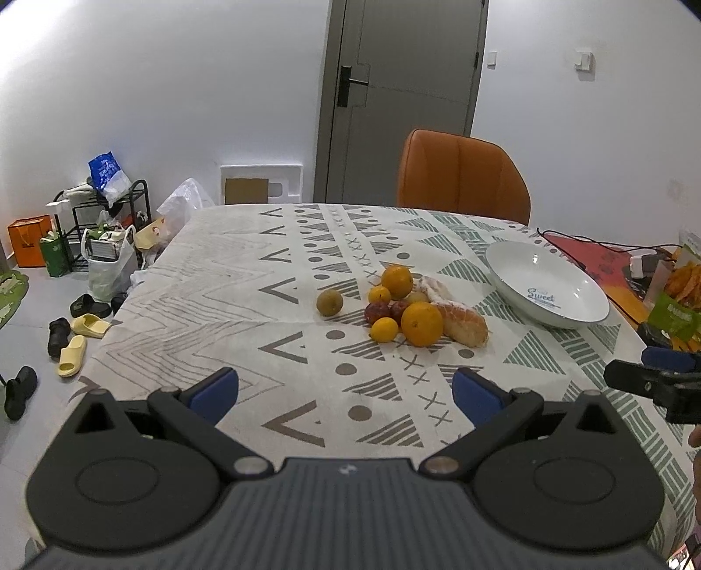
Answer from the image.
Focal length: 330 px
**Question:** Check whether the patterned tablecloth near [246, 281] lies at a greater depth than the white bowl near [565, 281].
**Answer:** no

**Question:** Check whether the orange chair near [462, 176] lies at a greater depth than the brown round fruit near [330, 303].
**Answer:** yes

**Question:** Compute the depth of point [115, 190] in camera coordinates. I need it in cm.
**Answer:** 137.4 cm

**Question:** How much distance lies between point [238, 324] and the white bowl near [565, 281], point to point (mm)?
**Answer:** 480 mm

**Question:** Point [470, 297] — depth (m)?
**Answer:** 0.397 m

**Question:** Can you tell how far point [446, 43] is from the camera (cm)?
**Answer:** 137.8 cm

